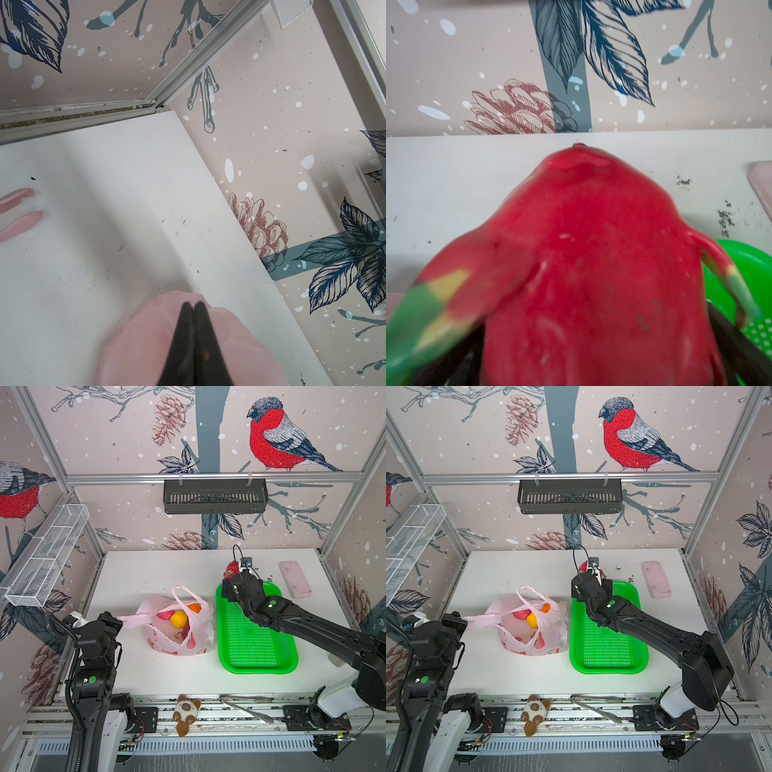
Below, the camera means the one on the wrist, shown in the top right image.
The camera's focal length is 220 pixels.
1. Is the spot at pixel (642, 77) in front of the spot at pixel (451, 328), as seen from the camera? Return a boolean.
False
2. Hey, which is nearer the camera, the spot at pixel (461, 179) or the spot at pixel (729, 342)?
The spot at pixel (729, 342)
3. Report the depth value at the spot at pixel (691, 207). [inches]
14.3in
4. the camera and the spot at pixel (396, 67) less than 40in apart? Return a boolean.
True
